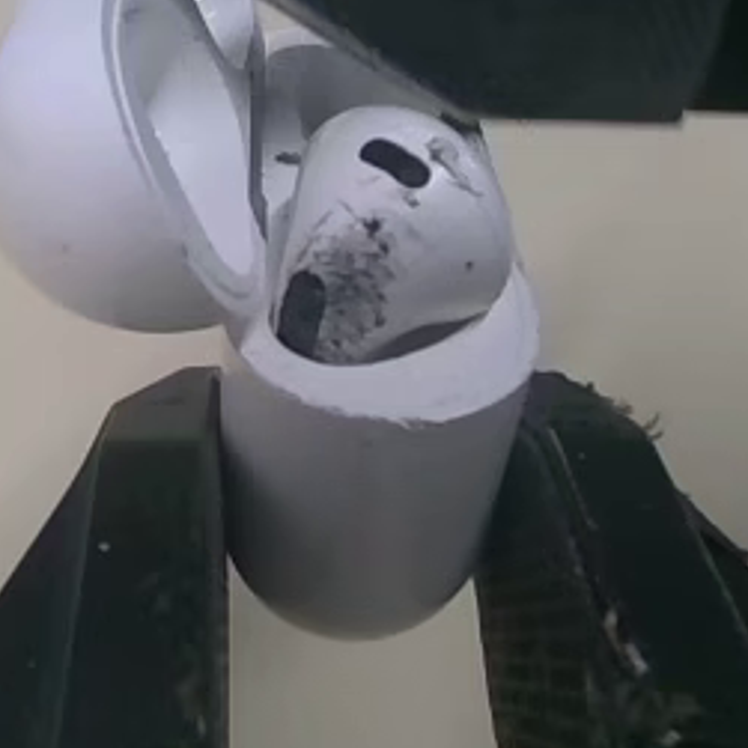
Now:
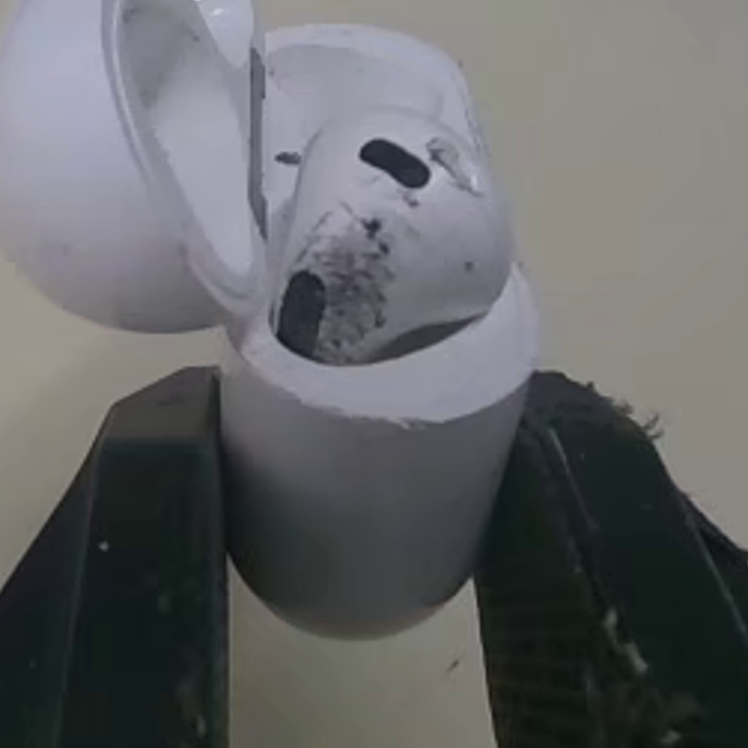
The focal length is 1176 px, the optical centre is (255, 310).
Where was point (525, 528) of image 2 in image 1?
on the gripper
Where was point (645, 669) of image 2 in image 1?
on the gripper
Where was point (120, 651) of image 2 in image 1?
on the gripper
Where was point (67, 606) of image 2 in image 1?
on the gripper
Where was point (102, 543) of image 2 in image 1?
on the gripper
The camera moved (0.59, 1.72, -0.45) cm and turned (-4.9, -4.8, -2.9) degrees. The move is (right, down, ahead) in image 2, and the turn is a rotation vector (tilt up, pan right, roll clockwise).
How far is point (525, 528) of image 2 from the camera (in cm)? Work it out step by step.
Same point in image 1: it moves with the camera, so can't triangulate
Estimated depth: about 7.3 cm
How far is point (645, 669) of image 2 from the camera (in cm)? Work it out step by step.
Same point in image 1: it moves with the camera, so can't triangulate
Estimated depth: about 6.2 cm
